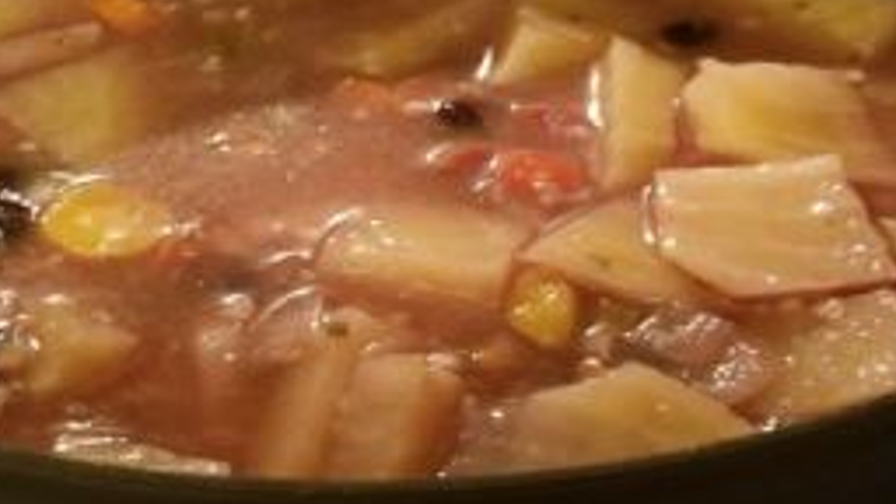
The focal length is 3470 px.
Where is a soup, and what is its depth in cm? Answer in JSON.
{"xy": [400, 180], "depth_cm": 66.8}
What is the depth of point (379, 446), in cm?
59.8
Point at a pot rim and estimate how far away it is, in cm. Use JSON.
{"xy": [453, 488], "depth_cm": 49.1}
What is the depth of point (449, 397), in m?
0.61
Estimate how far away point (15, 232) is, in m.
0.66
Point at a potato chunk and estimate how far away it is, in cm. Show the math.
Pixel: (614, 421)
Opposite edges: (509, 432), (733, 411)
Apparent span = √((733 − 509)² + (432 − 411)²) = 225 px
Physical span ≈ 3.8 cm
Depth = focal length × physical span ÷ apparent span = 3470 × 3.8 ÷ 225 = 58.6 cm
